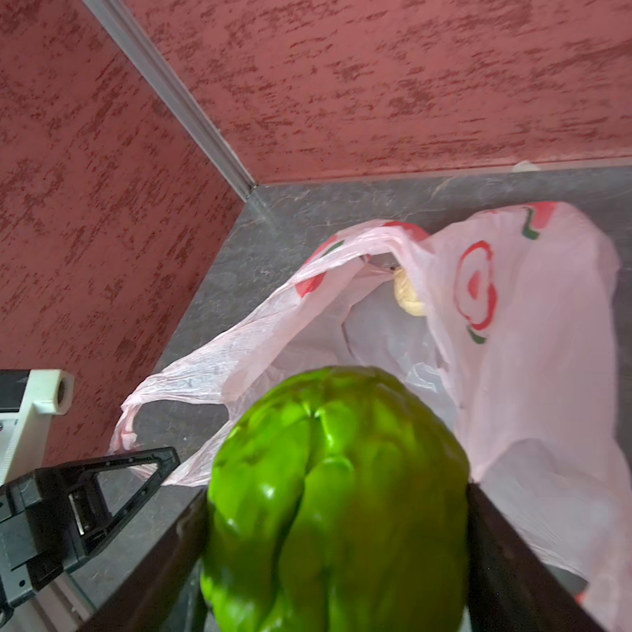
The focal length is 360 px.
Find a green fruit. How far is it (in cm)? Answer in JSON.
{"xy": [336, 549], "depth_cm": 6.8}
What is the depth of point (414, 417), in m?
0.085
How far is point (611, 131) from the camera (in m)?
0.447
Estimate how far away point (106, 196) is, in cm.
60.5
